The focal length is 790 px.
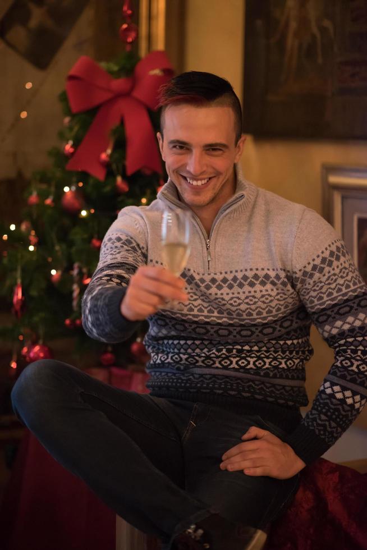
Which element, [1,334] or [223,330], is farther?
[1,334]

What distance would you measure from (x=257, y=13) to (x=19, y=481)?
208 centimetres

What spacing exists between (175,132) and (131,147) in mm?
919

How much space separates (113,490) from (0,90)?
8.35 ft

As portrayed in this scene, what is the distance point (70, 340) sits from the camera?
3.72 metres

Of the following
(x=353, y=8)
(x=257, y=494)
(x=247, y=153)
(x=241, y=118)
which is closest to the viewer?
(x=257, y=494)

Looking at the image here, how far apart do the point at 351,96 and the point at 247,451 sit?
162 centimetres

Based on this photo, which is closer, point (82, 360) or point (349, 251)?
point (349, 251)

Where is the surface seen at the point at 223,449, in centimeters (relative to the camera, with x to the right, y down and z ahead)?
(10, 42, 189)

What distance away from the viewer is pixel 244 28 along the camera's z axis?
3328 millimetres

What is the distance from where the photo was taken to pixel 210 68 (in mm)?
3613

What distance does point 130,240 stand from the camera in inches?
81.4

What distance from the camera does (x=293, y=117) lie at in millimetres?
3172

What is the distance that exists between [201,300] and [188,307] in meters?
0.04

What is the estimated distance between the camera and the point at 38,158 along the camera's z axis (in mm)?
3805

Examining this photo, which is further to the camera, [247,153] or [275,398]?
[247,153]

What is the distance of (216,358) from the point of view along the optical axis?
2.03 m

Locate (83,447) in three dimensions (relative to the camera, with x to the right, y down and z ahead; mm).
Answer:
(-221, 380, 1743)

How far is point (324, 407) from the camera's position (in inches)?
75.2

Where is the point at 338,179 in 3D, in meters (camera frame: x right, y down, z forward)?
(0.59, -0.36, 3.02)

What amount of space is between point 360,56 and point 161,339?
4.67ft

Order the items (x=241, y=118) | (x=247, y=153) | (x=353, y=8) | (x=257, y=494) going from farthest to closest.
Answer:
(x=247, y=153) → (x=353, y=8) → (x=241, y=118) → (x=257, y=494)

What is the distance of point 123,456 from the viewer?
1.73 metres
